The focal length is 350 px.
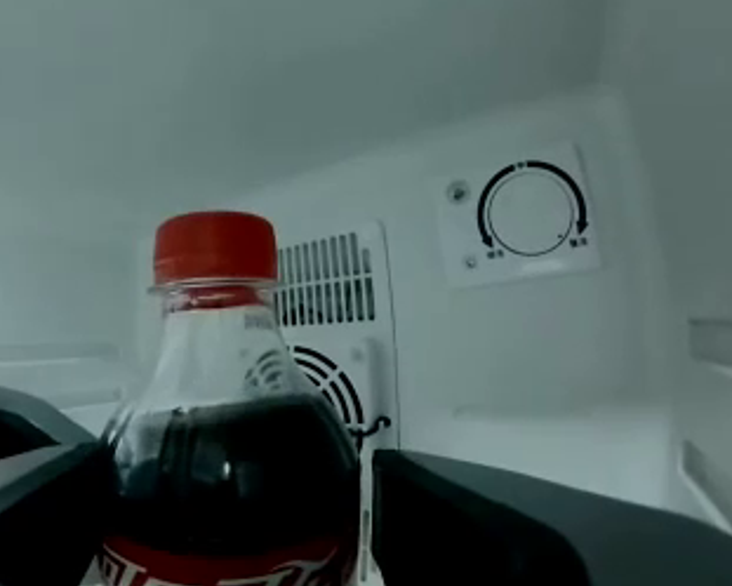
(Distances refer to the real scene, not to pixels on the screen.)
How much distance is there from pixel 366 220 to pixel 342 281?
34 millimetres

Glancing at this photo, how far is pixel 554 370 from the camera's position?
14.8 centimetres

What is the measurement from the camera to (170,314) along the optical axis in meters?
0.088

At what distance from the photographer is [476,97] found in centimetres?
14.9

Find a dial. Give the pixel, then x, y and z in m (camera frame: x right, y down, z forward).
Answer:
[533, 208], at (0.072, -0.034, 0.155)

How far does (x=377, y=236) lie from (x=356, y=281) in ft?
0.082

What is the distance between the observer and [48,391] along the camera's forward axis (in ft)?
0.613

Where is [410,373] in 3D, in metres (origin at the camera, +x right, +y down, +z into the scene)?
(0.021, 0.037, 0.172)

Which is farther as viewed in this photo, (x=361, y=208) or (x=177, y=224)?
(x=361, y=208)

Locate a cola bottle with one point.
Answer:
[227,540]

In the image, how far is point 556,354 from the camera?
5.82 inches

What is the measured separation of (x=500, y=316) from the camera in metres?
0.159

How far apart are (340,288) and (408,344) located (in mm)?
46

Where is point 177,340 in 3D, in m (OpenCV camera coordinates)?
(-0.050, 0.014, 0.086)

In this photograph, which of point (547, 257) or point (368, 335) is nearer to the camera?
point (547, 257)

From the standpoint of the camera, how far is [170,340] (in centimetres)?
8.7

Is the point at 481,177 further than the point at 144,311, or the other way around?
the point at 144,311

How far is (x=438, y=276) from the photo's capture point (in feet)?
0.560

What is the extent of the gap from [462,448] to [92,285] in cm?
26.6
